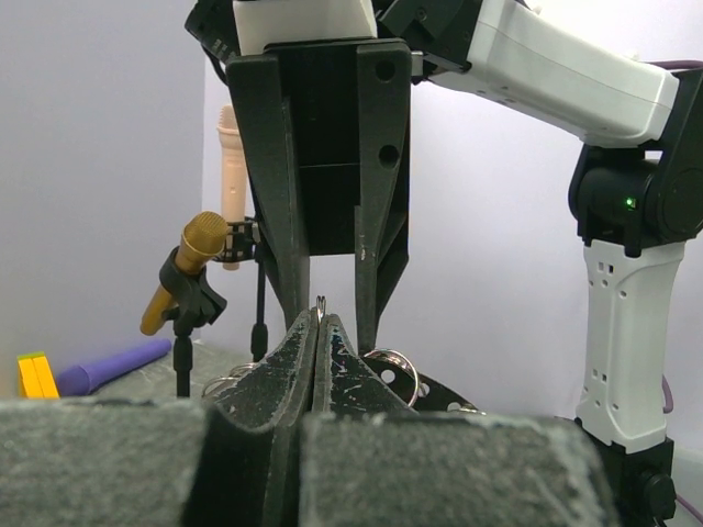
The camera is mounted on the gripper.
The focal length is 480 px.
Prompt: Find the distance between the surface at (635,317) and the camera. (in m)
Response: 0.406 m

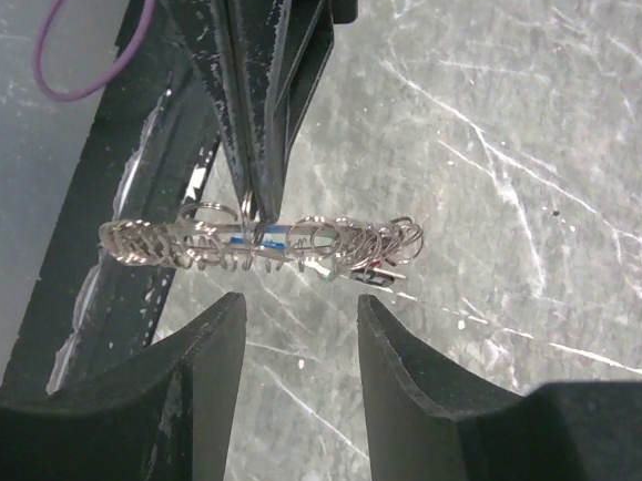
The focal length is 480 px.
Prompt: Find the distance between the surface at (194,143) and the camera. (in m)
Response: 0.444 m

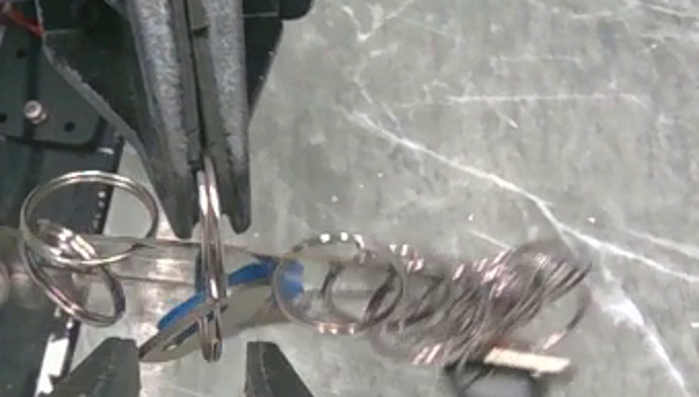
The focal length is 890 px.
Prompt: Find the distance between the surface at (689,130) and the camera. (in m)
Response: 0.475 m

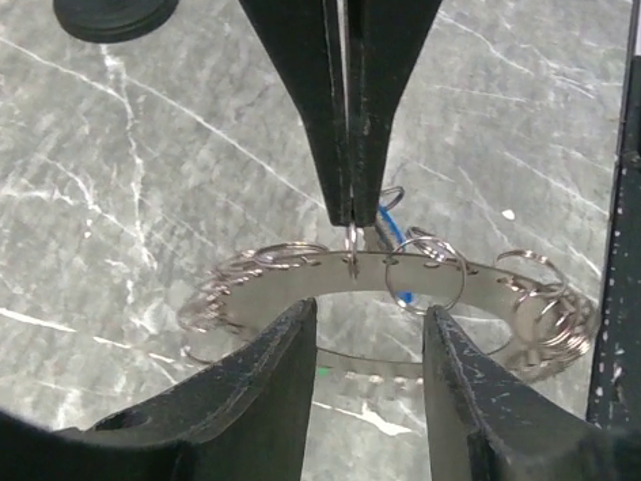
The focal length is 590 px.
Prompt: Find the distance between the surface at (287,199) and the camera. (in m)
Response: 0.445 m

